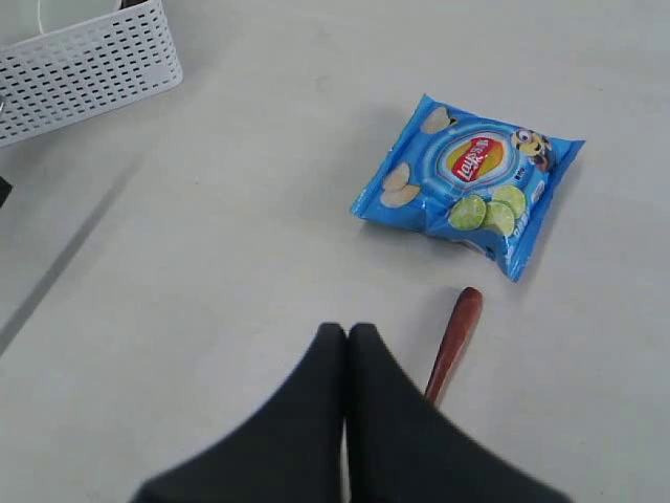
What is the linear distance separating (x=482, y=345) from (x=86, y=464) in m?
0.255

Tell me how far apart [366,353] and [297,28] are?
0.463 m

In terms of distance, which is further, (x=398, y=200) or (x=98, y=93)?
(x=98, y=93)

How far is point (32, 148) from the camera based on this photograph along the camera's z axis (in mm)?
444

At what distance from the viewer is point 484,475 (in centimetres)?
6.1

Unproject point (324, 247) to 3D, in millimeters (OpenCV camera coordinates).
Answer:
(-8, 12, 380)

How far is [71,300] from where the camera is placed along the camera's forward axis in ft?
1.211

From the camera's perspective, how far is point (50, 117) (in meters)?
0.440

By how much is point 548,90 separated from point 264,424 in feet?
1.466

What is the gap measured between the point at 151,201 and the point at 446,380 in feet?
0.849

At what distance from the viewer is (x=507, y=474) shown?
0.062 metres

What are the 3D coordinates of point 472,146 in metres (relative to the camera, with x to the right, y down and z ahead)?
(0.098, -0.060, 0.368)

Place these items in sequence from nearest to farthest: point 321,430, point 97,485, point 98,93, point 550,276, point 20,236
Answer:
1. point 321,430
2. point 97,485
3. point 550,276
4. point 20,236
5. point 98,93

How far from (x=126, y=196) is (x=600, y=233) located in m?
0.361

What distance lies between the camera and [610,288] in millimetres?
353

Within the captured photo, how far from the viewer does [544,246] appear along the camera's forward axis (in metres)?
0.371

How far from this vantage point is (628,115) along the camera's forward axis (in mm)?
429

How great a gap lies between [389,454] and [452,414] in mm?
272

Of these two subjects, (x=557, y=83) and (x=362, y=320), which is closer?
(x=362, y=320)

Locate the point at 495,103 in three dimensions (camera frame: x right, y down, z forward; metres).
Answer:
(0.138, -0.109, 0.444)

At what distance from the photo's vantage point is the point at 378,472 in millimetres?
61

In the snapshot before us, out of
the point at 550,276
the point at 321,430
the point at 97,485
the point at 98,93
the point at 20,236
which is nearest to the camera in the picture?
the point at 321,430
